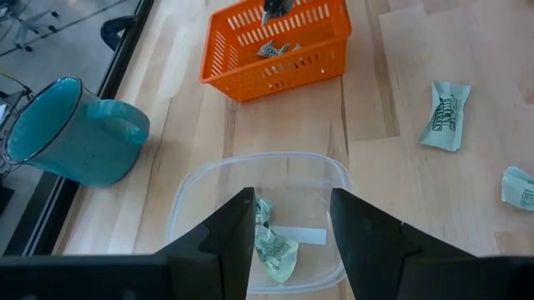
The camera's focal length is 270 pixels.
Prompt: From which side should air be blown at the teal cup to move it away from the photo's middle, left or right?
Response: right

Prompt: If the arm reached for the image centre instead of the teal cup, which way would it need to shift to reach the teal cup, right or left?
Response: left

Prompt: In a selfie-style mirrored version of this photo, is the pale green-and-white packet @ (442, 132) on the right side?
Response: no

